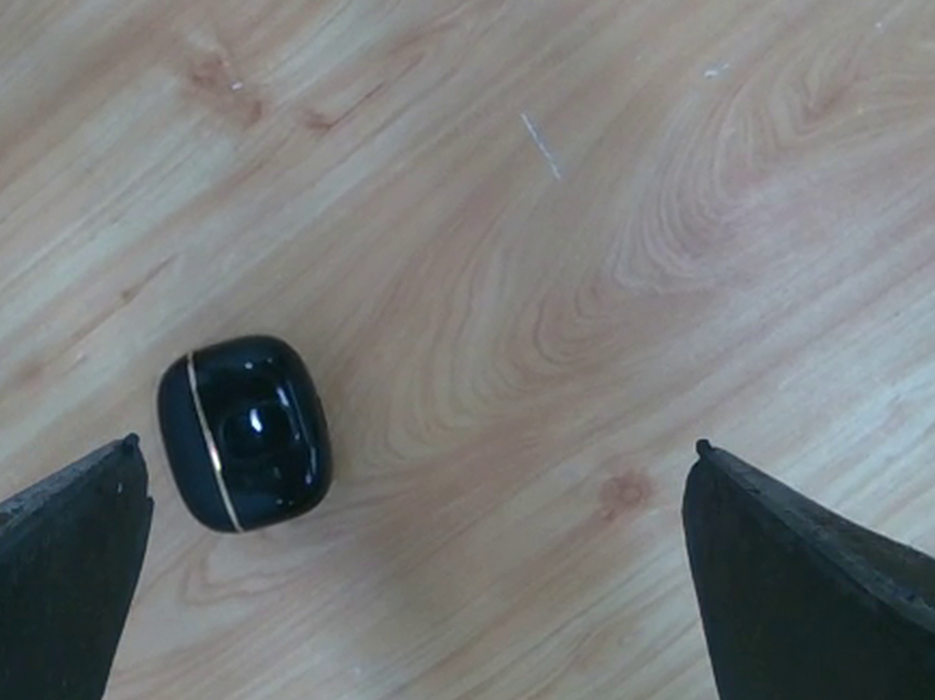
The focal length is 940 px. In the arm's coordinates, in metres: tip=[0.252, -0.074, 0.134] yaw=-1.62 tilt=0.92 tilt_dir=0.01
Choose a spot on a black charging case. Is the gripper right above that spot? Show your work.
Black charging case: at (244, 436)
Going straight down, the gripper lands at: (449, 420)
Gap right in the image ~ -0.055 m
Gap up in the image ~ -0.004 m
Image right, in the arm's axes = (cos(yaw), sin(yaw)) = (cos(-1.62), sin(-1.62)) = (-0.049, -0.999)
Image up, in the arm's axes = (-sin(yaw), cos(yaw)) = (0.999, -0.049)
Move = gap right * image right + gap up * image up = -0.055 * (-0.049, -0.999) + (-0.004) * (0.999, -0.049) = (-0.001, 0.055) m
Goal = tip + move = (0.252, -0.074) + (-0.001, 0.055) = (0.251, -0.019) m
Distance to move = sqrt((-0.001)**2 + 0.055**2) = 0.055 m
Lined up (within 0.02 m)? 0.055 >= 0.02, so no
